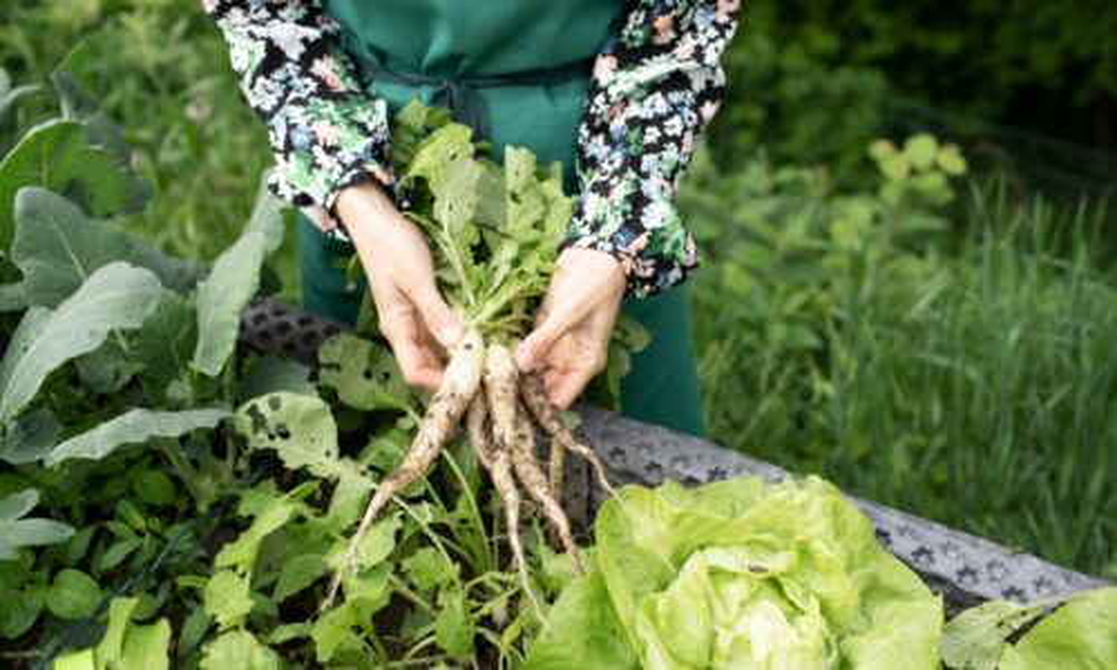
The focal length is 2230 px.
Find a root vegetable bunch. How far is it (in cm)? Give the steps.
Position in the image: (494, 309)
Endpoints: (463, 126), (526, 590)
Size in the image = √((526 - 463)² + (590 - 126)²) = 468 px
Actual size ≈ 39.4 cm
Distance from the camera = focal length · actual size / size in the image = 2230 · 39.4 / 468 = 187.7 cm
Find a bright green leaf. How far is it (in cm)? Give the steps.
Position in the image: (233, 286)
Endpoints: (197, 369), (271, 197)
Size in the image = √((271 - 197)² + (369 - 197)²) = 187 px
Actual size ≈ 15.7 cm
Distance from the camera = focal length · actual size / size in the image = 2230 · 15.7 / 187 = 187.2 cm
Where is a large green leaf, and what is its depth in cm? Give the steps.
Position in the image: (77, 249)
Endpoints: (16, 235), (199, 275)
Size in the image = √((199 - 16)² + (275 - 235)²) = 187 px
Actual size ≈ 15.8 cm
Distance from the camera = focal length · actual size / size in the image = 2230 · 15.8 / 187 = 188.4 cm
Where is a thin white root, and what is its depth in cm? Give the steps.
Position in the image: (423, 441)
Endpoints: (322, 608), (483, 342)
Size in the image = √((483 - 322)² + (608 - 342)²) = 311 px
Actual size ≈ 24.9 cm
Distance from the camera = focal length · actual size / size in the image = 2230 · 24.9 / 311 = 178.5 cm
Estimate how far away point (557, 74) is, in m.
1.973
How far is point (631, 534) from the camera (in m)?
1.656
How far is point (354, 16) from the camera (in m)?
1.941
